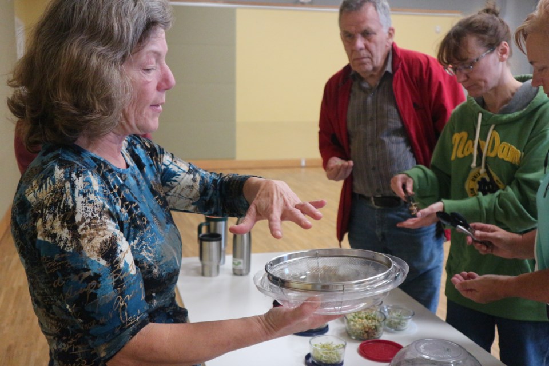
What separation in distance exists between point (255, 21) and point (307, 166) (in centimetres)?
261

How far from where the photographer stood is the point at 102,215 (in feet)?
3.35

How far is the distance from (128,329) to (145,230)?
0.81ft

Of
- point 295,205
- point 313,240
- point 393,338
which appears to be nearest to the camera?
point 295,205

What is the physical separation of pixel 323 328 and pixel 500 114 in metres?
0.95

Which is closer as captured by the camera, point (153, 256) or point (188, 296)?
point (153, 256)

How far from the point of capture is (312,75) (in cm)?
955

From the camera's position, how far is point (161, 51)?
1.18 m

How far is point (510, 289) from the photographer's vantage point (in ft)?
4.83

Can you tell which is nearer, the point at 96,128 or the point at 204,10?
the point at 96,128

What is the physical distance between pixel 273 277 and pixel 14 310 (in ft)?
10.9

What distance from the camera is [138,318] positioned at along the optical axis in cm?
102

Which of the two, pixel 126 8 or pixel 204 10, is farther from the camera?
pixel 204 10

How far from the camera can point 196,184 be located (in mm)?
1504

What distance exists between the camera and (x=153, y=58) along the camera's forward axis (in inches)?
46.0

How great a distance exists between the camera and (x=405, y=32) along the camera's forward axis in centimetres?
966

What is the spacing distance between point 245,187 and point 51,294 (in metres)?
0.58

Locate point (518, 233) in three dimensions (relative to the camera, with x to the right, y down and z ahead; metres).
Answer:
(0.82, 0.17, 1.87)

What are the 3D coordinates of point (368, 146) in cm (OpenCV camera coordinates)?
(44, -17, 257)

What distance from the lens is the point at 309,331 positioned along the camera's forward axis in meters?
1.72

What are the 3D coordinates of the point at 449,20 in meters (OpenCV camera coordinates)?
(3.12, -2.89, 9.83)

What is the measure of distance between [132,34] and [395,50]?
66.5 inches

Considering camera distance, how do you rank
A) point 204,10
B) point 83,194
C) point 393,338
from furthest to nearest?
point 204,10, point 393,338, point 83,194
